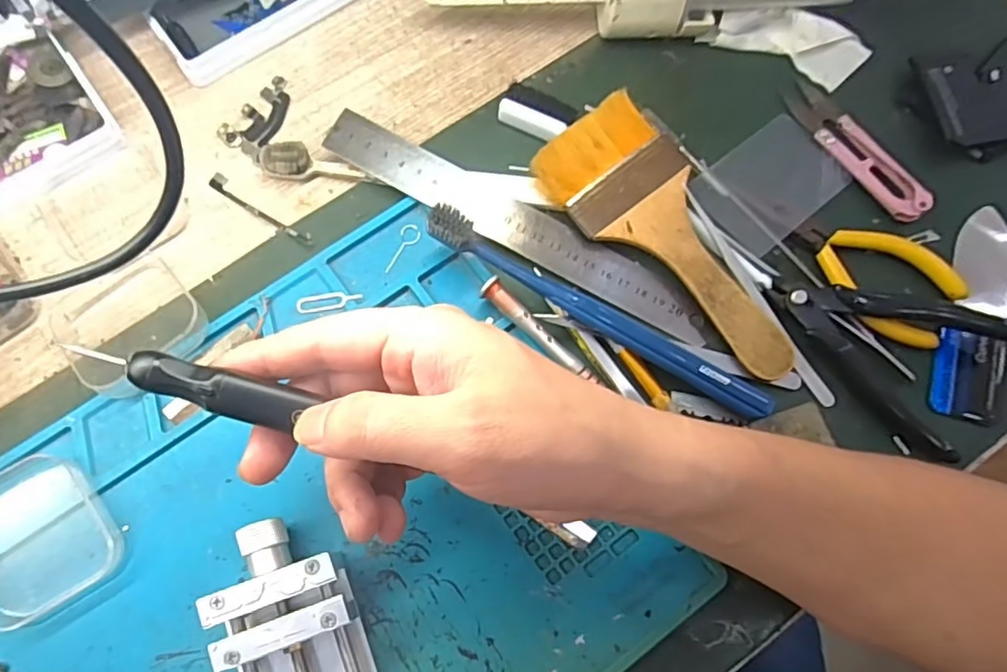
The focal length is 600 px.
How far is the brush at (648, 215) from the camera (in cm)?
30.4
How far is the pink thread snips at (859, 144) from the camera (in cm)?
32.4
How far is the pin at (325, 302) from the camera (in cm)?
30.0
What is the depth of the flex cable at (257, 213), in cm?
31.7
